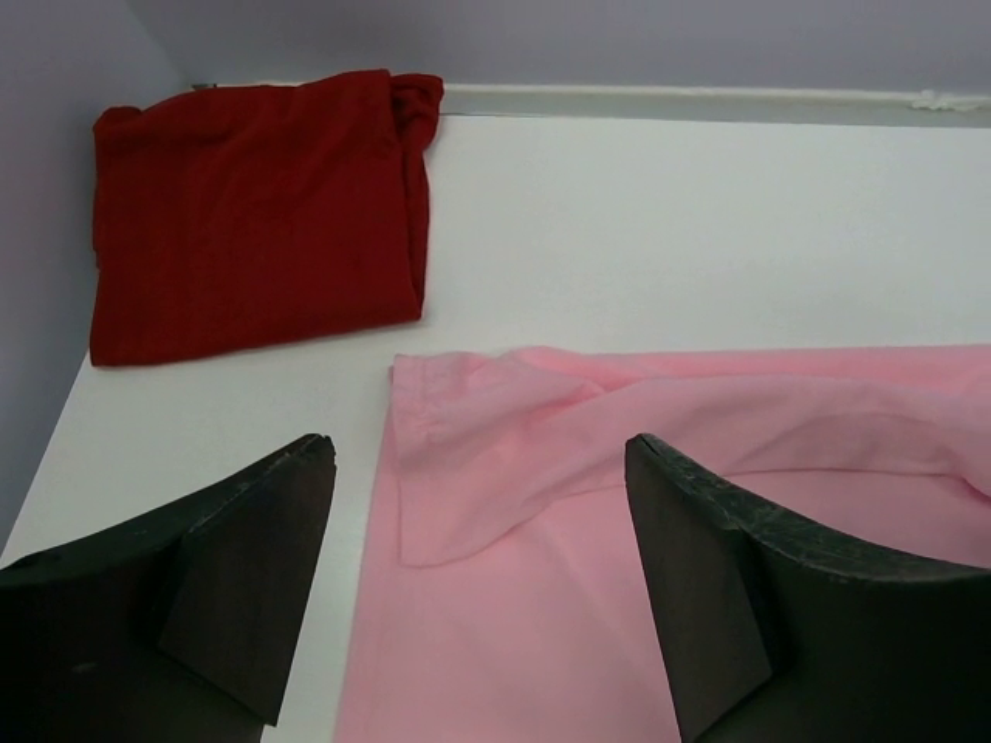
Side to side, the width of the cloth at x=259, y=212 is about 25 cm.
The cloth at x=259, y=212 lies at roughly 43 cm from the camera.
